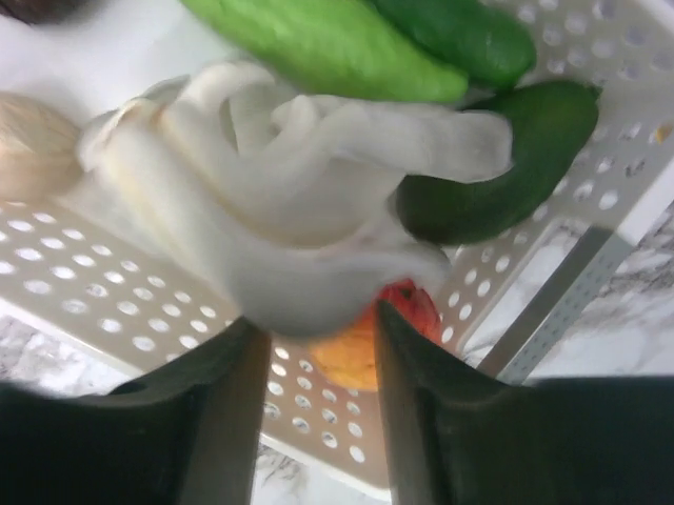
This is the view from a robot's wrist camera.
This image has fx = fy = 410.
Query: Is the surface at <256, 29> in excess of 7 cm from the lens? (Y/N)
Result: Y
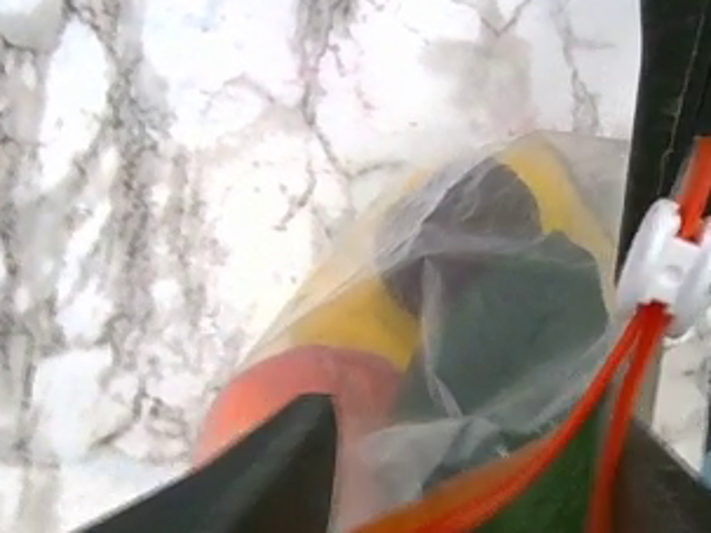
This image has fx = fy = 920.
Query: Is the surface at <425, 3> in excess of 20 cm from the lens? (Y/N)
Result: Y
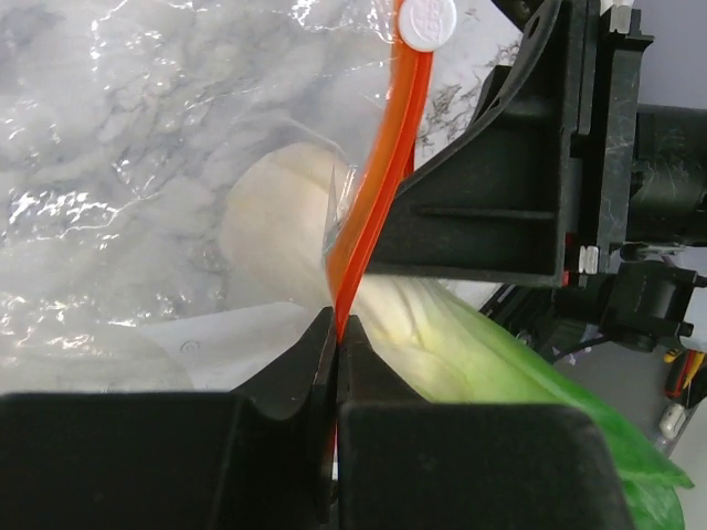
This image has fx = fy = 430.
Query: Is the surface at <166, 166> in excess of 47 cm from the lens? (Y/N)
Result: N
